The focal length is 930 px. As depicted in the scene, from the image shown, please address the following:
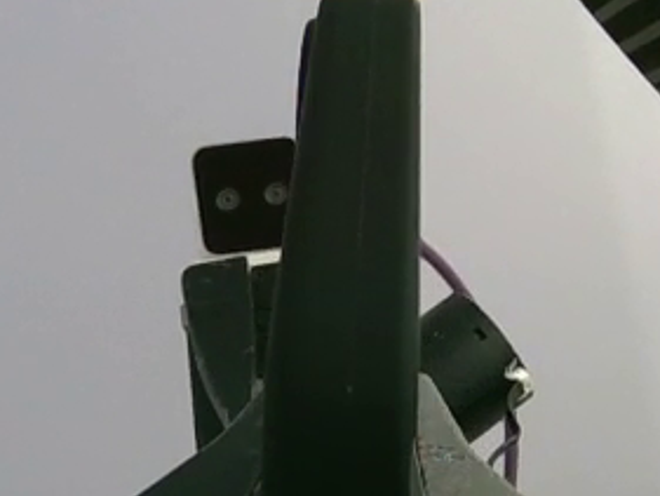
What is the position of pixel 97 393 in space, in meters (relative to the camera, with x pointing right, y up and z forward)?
(-0.212, -0.134, 0.858)

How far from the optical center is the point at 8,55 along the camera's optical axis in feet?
2.855

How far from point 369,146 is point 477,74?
85.9 cm

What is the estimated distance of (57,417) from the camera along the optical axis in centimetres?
85.4

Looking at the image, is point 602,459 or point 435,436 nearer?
point 435,436

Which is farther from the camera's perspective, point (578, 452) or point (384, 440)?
point (578, 452)

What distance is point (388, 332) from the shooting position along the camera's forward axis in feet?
0.262

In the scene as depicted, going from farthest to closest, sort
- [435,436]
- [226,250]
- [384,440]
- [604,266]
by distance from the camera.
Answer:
[604,266]
[226,250]
[435,436]
[384,440]

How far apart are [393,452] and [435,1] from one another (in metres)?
0.887

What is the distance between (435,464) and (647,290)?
880 millimetres

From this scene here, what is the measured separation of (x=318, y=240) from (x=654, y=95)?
3.053 ft

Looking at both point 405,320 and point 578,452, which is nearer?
point 405,320

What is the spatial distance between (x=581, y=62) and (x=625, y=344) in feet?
0.953

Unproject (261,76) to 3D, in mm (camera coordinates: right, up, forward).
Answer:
(-63, 163, 894)

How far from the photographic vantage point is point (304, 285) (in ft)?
0.271

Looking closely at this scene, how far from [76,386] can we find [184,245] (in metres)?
0.162

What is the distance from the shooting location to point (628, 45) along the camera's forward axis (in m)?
3.410

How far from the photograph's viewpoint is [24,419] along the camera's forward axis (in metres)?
0.852

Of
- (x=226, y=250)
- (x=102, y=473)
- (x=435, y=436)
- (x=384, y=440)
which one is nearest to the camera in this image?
(x=384, y=440)

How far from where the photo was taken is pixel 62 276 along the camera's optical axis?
0.862 m

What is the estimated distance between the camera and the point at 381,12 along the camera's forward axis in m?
0.099

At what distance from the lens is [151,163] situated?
877 mm

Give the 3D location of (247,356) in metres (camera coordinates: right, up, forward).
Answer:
(-0.024, -0.032, 0.275)
